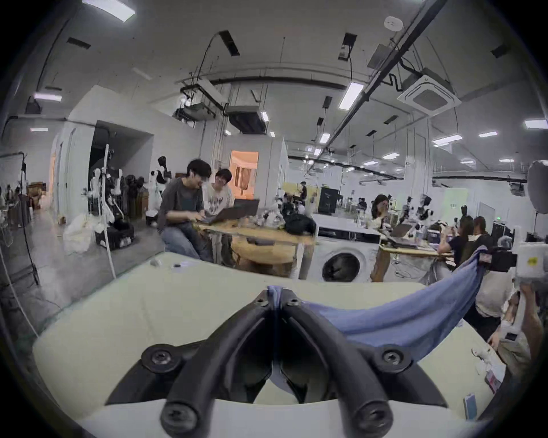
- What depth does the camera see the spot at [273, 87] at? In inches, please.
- 195.0 inches
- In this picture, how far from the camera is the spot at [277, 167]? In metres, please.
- 5.995 metres
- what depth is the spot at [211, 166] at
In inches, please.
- 215.3 inches
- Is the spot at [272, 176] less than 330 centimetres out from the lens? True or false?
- false
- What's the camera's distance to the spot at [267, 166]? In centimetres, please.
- 595.2 centimetres
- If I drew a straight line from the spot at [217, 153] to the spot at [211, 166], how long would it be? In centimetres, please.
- 58.3 centimetres
